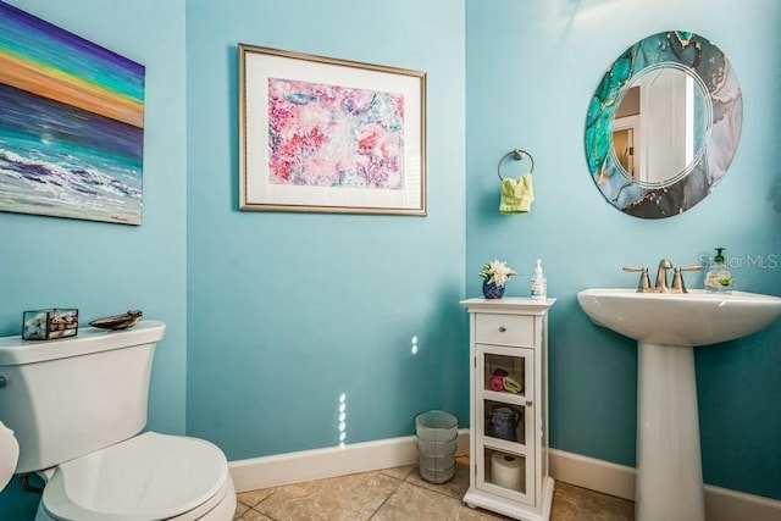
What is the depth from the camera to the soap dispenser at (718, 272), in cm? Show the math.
Edge pixels: (718, 247), (718, 292)
Real span across the view ≈ 16.4 cm
Span in pixels = 292 - 247 = 45 px
Focal length ≈ 370 px
Distance from the camera = focal length · real span / span in pixels = 370 · 16.4 / 45 = 134.8 cm
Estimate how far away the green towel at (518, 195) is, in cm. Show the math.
Edge pixels: (525, 173), (525, 212)
Real span across the view ≈ 18.1 cm
Span in pixels = 212 - 173 = 39 px
Distance from the camera = focal length · real span / span in pixels = 370 · 18.1 / 39 = 171.7 cm
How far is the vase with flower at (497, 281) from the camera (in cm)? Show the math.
Edge pixels: (497, 260), (497, 299)
Real span across the view ≈ 17.1 cm
Span in pixels = 299 - 260 = 39 px
Distance from the camera = focal length · real span / span in pixels = 370 · 17.1 / 39 = 162.2 cm
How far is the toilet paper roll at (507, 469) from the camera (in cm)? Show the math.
Edge pixels: (508, 453), (508, 489)
Real span across the view ≈ 14.3 cm
Span in pixels = 489 - 453 = 36 px
Distance from the camera = focal length · real span / span in pixels = 370 · 14.3 / 36 = 147.0 cm
